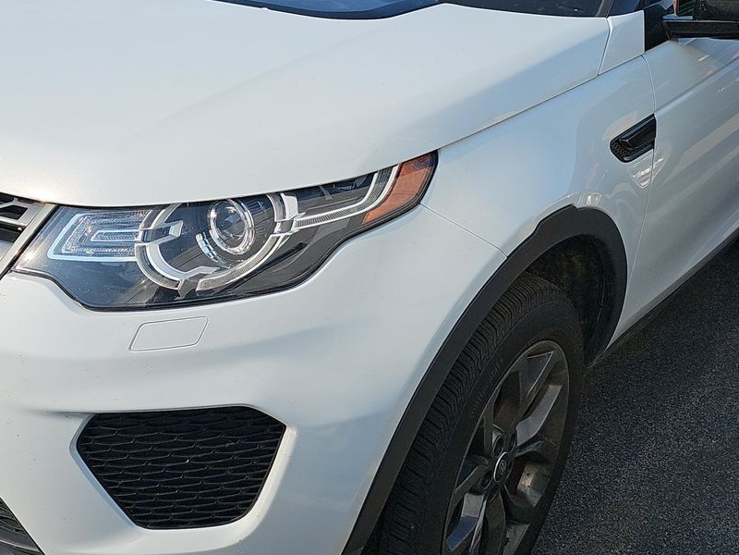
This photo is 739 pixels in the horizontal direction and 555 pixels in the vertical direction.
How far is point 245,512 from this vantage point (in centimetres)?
182

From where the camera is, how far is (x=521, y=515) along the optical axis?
8.32 ft

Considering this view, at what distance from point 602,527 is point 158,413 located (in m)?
1.56

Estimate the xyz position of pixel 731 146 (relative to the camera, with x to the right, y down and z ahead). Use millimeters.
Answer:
(1052, -387, 3217)

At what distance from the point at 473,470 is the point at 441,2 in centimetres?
107

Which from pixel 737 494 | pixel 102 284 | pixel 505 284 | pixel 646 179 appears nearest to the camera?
pixel 102 284

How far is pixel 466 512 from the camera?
2.30 meters

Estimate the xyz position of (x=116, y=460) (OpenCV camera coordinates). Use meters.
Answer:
(-0.41, 0.30, 1.74)

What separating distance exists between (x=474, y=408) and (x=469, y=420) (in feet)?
0.08

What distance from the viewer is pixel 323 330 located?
5.72 feet

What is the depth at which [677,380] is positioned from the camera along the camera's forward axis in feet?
12.2

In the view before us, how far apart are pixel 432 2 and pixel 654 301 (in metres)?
1.09

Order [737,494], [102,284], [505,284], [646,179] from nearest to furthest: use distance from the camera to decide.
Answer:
[102,284] < [505,284] < [646,179] < [737,494]

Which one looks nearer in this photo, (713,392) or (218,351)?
(218,351)

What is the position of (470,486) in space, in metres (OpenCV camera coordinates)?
(0.20, 0.42, 2.26)

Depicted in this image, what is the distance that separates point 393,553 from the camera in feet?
6.75

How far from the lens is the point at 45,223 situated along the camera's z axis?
66.8 inches

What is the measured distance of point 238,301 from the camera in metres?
1.70

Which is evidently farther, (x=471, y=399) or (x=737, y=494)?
(x=737, y=494)

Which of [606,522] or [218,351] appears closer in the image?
[218,351]

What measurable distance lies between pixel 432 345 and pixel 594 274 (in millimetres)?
845

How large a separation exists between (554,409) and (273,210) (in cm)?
103

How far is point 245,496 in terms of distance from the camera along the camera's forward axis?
1809 mm
